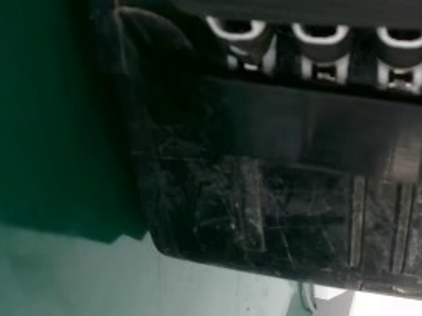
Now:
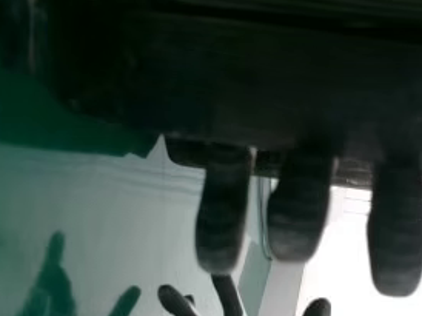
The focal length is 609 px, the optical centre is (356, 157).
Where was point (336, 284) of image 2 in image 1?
out of view
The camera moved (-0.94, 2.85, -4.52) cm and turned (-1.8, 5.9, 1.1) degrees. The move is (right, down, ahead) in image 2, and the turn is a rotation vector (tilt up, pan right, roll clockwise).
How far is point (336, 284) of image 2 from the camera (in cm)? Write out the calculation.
Match in image 1: out of view, so can't triangulate
Estimated depth ≈ 91.7 cm
